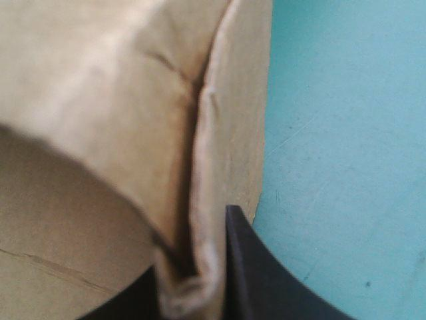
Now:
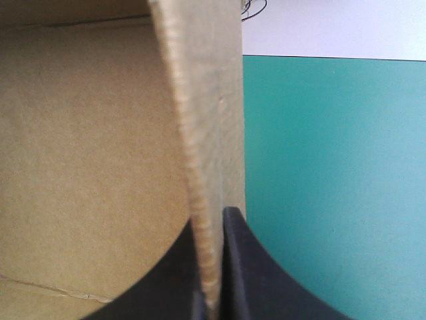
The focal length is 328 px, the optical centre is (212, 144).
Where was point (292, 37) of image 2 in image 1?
out of view
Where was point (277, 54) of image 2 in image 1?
out of view
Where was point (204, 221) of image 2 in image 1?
moved
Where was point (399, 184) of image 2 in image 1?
out of view
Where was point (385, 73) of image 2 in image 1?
out of view
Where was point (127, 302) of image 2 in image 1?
on the gripper
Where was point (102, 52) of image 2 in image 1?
out of view
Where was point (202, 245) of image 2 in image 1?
moved
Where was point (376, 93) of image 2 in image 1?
out of view
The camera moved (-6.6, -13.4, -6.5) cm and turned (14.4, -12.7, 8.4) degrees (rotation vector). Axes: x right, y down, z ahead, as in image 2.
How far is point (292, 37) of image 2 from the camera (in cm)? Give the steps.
Same point in image 1: out of view, so can't triangulate
Depth ~ 57.9 cm
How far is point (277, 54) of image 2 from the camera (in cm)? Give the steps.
Same point in image 1: out of view, so can't triangulate
Depth ~ 57.5 cm
